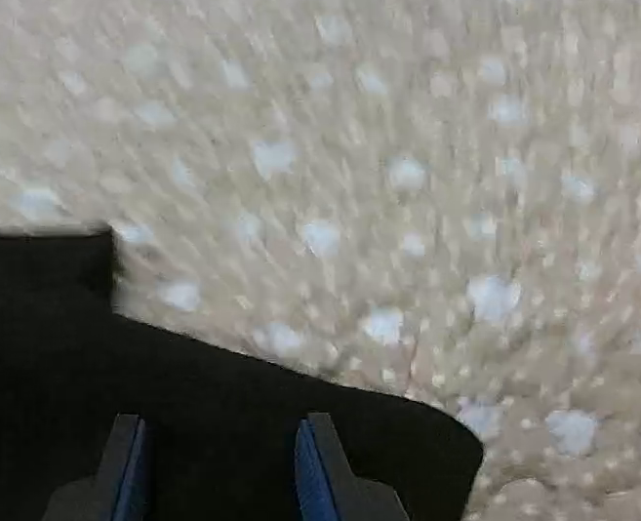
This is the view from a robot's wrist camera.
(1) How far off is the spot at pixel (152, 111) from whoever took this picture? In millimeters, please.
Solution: 244
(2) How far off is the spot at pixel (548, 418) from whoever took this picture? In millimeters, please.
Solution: 152
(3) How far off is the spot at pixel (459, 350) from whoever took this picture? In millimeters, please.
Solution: 167
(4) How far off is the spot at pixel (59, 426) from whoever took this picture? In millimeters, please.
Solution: 119
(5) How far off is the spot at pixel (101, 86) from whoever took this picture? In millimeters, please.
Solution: 260
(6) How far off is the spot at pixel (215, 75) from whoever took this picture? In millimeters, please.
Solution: 256
